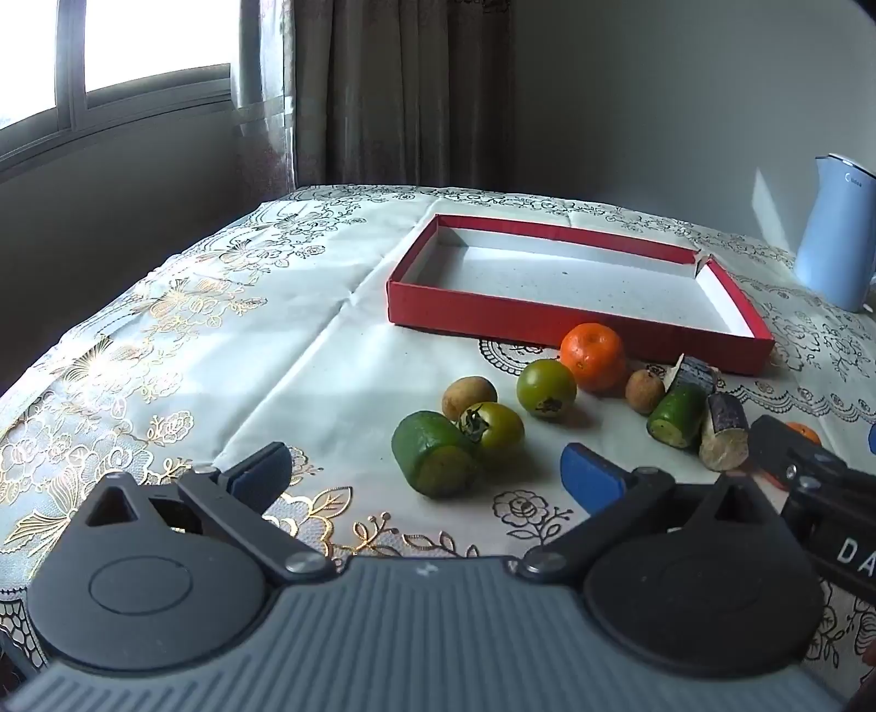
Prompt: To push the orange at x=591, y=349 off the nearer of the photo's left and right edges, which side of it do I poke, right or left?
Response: left

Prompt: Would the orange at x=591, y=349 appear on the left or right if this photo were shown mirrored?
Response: left

